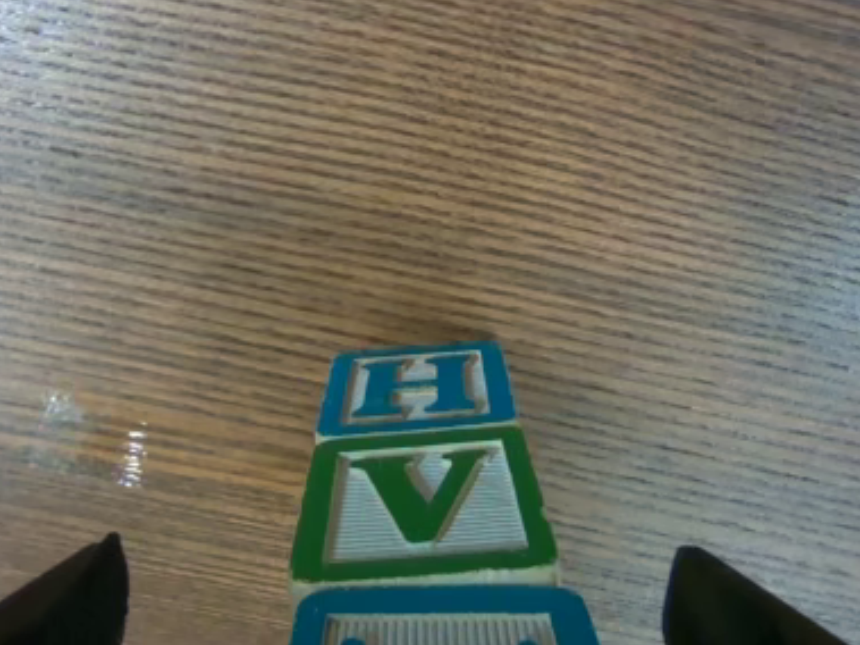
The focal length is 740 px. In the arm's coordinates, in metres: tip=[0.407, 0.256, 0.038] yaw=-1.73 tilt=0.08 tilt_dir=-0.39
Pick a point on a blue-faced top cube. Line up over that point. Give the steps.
Blue-faced top cube: at (398, 389)
Spot straight below the gripper: (390, 412)
Error right in the picture ≈ 0.001 m
Error up in the picture ≈ 0.014 m
Picture right, in the arm's axes = (cos(yaw), sin(yaw)) = (cos(-1.73), sin(-1.73)) = (-0.159, -0.987)
Picture up, in the arm's axes = (-sin(yaw), cos(yaw)) = (0.987, -0.159)
Move = error right × picture right + error up × picture up = 0.001 × (-0.159, -0.987) + 0.014 × (0.987, -0.159) = (0.014, -0.003) m
Target = tip + move = (0.407, 0.256) + (0.014, -0.003) = (0.421, 0.253) m
Distance to move = √(0.014² + (-0.003)²) = 0.014 m
Lined up before the move (within 0.02 m)? 0.014 < 0.02, so yes
